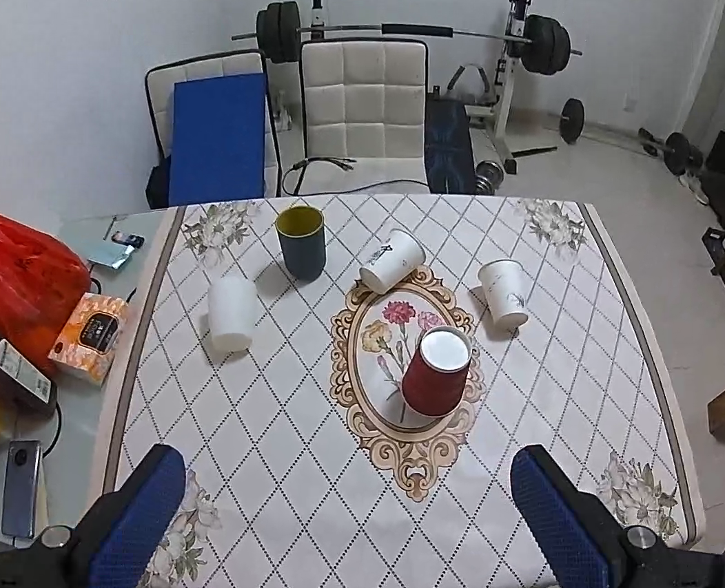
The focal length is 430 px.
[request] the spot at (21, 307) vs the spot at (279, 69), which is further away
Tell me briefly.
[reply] The spot at (279, 69) is farther.
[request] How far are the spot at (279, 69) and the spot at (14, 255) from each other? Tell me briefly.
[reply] Just about 2.00 metres.
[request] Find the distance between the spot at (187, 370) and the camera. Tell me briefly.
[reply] I'd say 0.60 metres.
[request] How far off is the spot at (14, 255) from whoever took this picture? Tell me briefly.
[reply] Estimated at 0.52 metres.
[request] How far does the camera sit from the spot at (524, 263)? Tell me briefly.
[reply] It's about 0.74 metres away.
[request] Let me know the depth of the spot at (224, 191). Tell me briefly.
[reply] Roughly 1.23 metres.
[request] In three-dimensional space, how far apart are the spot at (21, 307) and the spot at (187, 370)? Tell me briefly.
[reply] That's roughly 0.32 metres.
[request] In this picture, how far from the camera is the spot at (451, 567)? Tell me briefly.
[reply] Its depth is about 0.43 metres.
